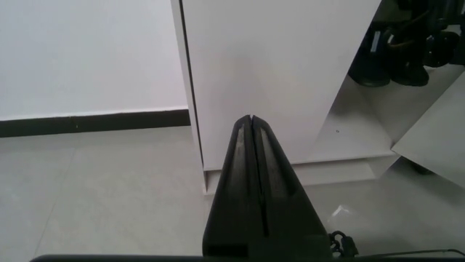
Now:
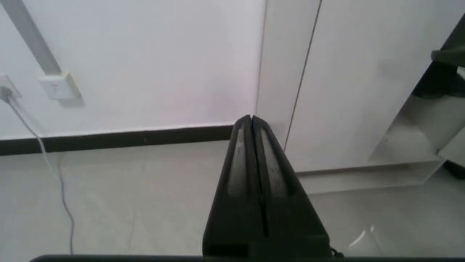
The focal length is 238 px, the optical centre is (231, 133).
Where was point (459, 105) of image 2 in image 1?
[415, 92]
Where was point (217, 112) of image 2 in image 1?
[149, 97]
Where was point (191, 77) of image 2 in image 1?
[108, 57]
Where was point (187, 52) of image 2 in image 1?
[95, 27]
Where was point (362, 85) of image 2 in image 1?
[268, 67]
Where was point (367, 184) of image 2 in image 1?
[317, 180]
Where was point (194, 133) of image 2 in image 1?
[127, 120]
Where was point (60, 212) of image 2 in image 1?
out of view
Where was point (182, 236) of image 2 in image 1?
[98, 235]
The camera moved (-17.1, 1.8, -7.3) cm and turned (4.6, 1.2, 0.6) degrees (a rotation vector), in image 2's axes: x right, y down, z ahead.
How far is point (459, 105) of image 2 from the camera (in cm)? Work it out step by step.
Match in image 1: (415, 92)
Lens distortion: too large to triangulate
Estimated depth ~ 49.6 cm
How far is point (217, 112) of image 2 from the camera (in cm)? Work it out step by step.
Match in image 1: (149, 97)
Lens distortion: small
Without the rotation = (149, 97) rotated by (-4.6, -1.2, -0.6) degrees = (144, 117)
Shift in x = 144 - 217 = -73 px
Pixels from centre = 144 - 231 = -87 px
Depth = (focal length * move right - pixels from centre * move ahead) / shift = (238 * (-17.1) - (-87) * (-7.3)) / (-73) = (-4069.8 - 635.1) / (-73) = -4704.9 / (-73) = 64.5 cm
